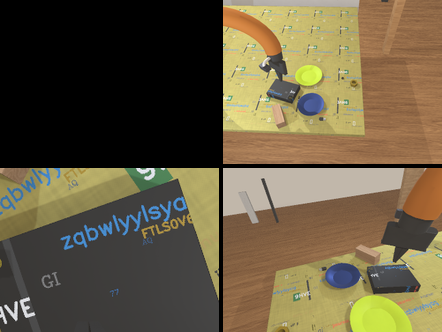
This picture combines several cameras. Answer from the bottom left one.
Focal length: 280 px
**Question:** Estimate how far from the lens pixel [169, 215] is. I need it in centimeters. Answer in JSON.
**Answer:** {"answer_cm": 19.7}

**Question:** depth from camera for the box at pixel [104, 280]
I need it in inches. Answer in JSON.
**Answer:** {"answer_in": 7.8}

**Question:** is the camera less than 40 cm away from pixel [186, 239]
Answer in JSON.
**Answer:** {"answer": true}

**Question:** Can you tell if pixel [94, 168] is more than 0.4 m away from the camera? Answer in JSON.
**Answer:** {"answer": false}

